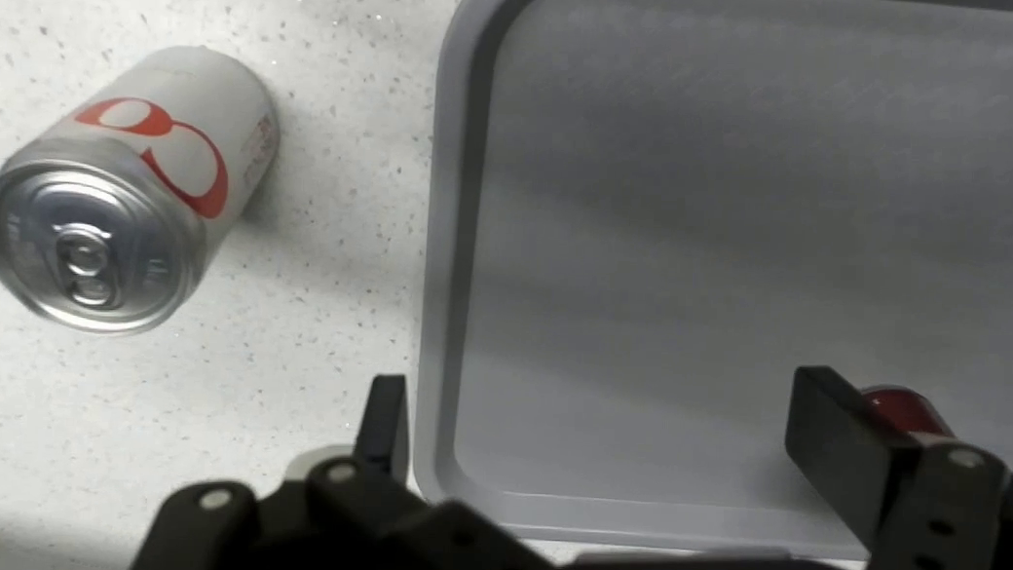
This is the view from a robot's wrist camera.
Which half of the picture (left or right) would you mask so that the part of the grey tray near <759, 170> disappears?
Right
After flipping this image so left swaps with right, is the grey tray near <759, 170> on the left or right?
Left
